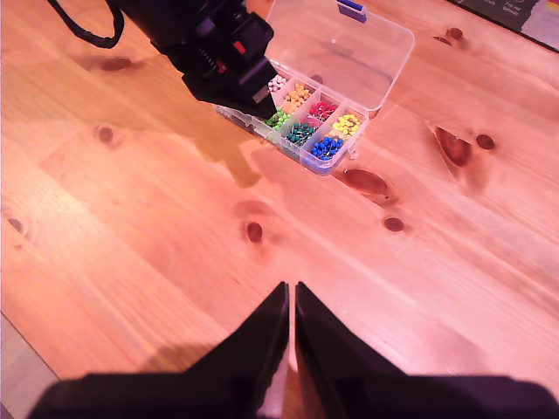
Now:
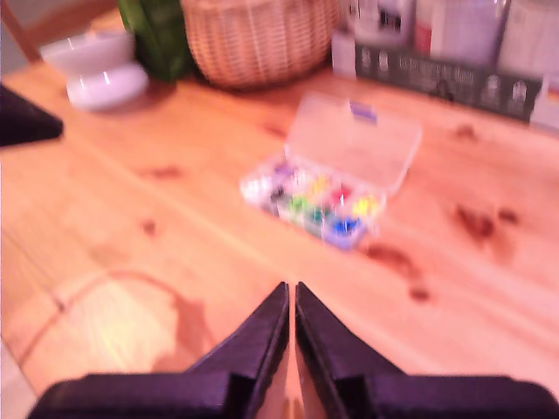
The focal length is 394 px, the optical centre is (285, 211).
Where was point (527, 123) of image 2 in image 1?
[518, 32]
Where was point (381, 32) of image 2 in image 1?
out of view
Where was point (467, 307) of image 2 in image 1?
[436, 238]
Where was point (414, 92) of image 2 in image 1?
out of view
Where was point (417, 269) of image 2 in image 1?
[392, 196]
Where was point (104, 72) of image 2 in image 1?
out of view
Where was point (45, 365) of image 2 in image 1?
[15, 291]
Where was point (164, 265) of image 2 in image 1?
[129, 184]
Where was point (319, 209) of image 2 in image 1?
[297, 129]
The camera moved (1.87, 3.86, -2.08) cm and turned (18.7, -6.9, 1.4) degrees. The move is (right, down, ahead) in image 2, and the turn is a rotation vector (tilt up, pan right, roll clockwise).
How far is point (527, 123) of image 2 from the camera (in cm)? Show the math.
Same point in image 1: (518, 32)
Lens distortion: small
Without the rotation = (518, 32) rotated by (-18.7, 6.9, -1.4) degrees = (558, 158)
Disparity in y = 158 − 123 = 35 px
Pixels from centre = 158 − 211 = -53 px
Depth = (focal length × move down − pixels from centre × move ahead) / disparity = (394 × 3.86 − (-53) × (-2.08)) / 35 = (1520.84 − 110.24) / 35 = 1410.6 / 35 = 40.3 cm
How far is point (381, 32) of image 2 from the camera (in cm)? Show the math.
Same point in image 1: out of view, so can't triangulate
Depth by eye ≈ 47.5 cm
